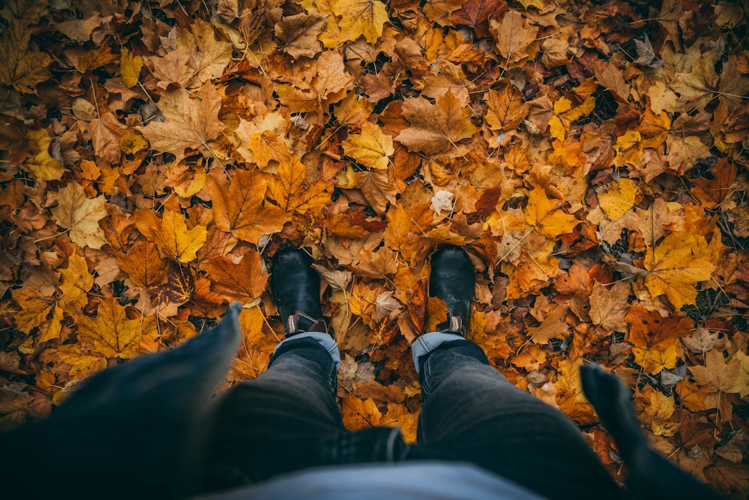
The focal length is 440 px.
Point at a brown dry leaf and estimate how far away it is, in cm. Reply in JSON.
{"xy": [186, 122], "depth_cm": 94.7}
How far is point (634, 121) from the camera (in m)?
0.994
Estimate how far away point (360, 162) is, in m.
0.974
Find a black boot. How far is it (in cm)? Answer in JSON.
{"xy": [453, 286], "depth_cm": 98.0}
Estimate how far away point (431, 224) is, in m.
0.969
